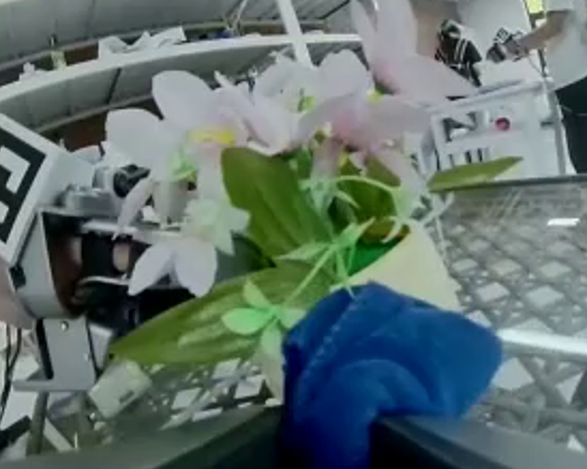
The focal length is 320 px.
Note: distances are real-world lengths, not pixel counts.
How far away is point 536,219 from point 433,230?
12.7 cm

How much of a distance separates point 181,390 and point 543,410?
0.279 metres

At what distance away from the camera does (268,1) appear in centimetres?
206.1

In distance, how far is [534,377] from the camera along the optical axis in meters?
0.142

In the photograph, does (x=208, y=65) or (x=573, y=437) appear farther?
(x=208, y=65)

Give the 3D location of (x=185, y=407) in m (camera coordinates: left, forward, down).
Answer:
(0.093, 0.247, 0.144)

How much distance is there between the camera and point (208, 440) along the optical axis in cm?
7.3

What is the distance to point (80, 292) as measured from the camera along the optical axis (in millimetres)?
166

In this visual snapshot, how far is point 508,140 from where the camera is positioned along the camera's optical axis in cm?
138.3

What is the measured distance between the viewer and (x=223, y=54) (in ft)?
5.367

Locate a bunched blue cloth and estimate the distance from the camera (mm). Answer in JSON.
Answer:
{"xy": [380, 356], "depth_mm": 89}

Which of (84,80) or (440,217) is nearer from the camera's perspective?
(440,217)

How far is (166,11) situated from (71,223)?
7.047 ft

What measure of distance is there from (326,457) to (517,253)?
27.8 centimetres

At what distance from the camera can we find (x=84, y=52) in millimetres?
1640

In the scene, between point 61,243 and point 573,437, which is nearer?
point 573,437

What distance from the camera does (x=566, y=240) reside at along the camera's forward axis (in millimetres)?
243

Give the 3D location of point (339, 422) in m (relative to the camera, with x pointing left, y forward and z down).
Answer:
(-0.012, 0.082, 0.053)
